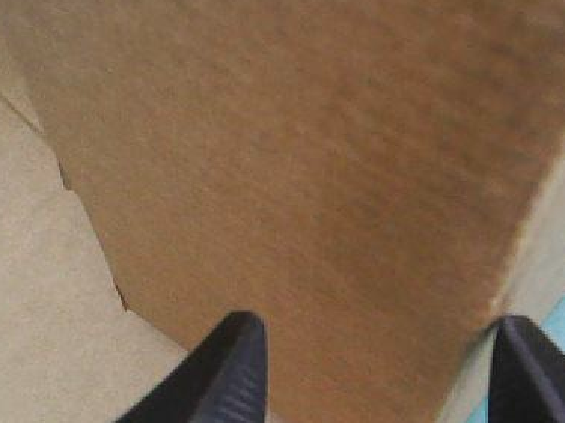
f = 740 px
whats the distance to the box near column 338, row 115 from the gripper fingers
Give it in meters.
Looks like 0.046 m.
